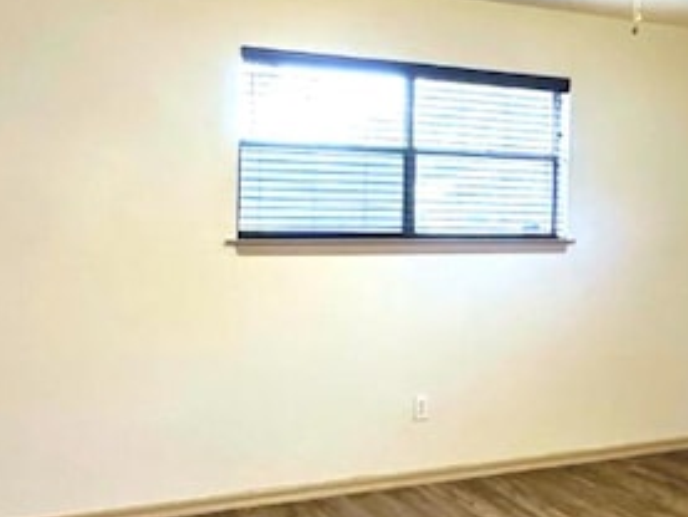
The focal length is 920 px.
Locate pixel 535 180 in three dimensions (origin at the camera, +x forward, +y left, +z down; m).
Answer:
(4.95, -1.05, -0.43)

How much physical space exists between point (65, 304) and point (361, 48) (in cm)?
179

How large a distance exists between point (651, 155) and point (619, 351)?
1145mm

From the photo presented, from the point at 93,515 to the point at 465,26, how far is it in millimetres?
2879

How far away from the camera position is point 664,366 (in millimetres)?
5313

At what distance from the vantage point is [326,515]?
13.9 ft

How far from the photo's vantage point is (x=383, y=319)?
181 inches

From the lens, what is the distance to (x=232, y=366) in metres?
4.29

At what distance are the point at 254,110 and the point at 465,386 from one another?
5.84ft

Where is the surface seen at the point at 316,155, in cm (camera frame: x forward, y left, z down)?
(443, 13, -51)

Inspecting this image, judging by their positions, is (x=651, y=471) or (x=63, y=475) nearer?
(x=63, y=475)

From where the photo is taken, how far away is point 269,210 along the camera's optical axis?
14.3 ft

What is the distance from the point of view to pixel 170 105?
13.4ft

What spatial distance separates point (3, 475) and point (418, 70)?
2594 millimetres

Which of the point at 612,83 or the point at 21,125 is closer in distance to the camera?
the point at 21,125

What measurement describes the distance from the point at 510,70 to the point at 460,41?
0.33 m

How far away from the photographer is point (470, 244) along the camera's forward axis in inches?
187

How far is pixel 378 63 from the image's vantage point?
4.47m

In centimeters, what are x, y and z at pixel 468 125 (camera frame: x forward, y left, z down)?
(475, -66, -70)

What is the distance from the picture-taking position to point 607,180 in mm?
5069
